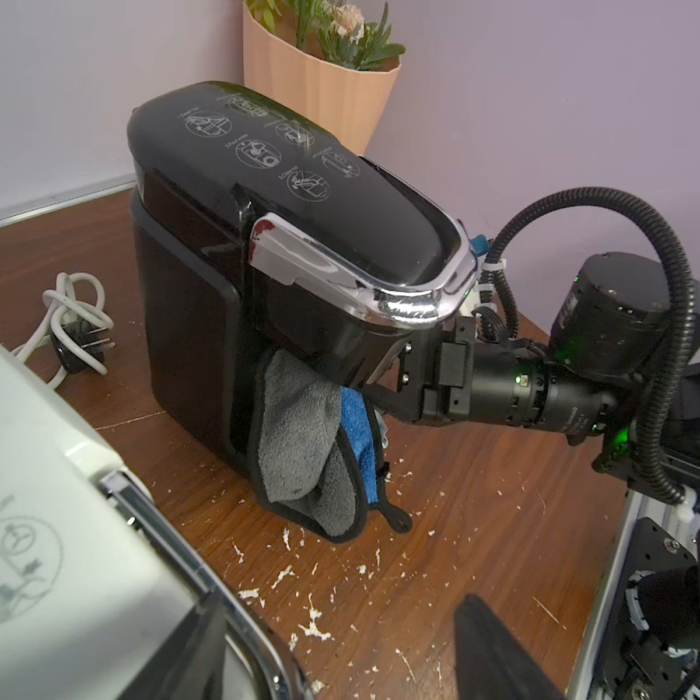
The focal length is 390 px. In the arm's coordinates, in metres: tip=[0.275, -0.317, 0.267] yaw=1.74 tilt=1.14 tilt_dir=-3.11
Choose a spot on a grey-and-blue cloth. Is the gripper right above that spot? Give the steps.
Grey-and-blue cloth: pixel (296, 437)
Where the gripper would land: (240, 656)
Offset right in the picture ~ 0.008 m
Offset up in the picture ~ 0.101 m
Picture right, in the arm's axes = (cos(yaw), sin(yaw)) = (cos(1.74), sin(1.74)) = (-0.168, 0.986)
Picture up, in the arm's axes = (-sin(yaw), cos(yaw)) = (-0.986, -0.168)
Move = offset right * picture right + offset up * picture up = 0.008 * (-0.168, 0.986) + 0.101 * (-0.986, -0.168) = (-0.101, -0.009) m
Target = tip + move = (0.275, -0.317) + (-0.101, -0.009) = (0.174, -0.326) m
Length of the move = sqrt((-0.101)**2 + (-0.009)**2) = 0.101 m
Lined up (within 0.02 m)? 0.101 >= 0.02, so no
